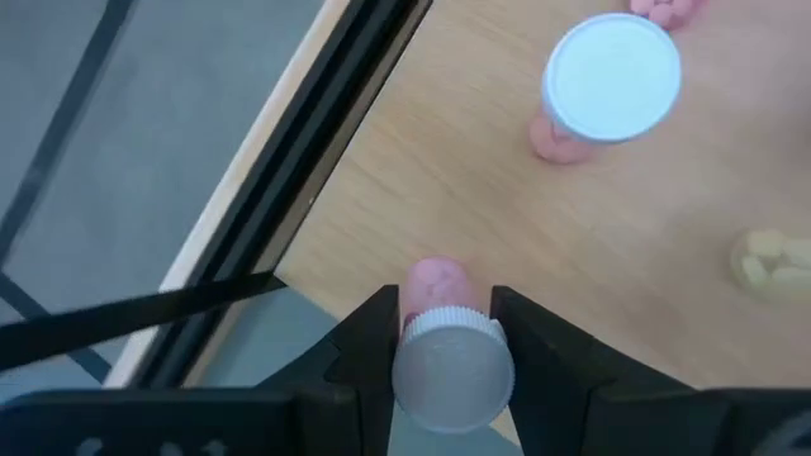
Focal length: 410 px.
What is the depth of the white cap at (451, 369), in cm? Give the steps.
True span ≈ 2.4 cm
Edges: (393, 369), (513, 369)
Span in the image = 513 − 393 = 120 px
Depth = focal length × true span / span in the image = 410 × 2.4 / 120 = 8.2 cm
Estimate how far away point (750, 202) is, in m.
0.146
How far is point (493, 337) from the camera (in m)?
0.079
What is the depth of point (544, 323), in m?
0.081
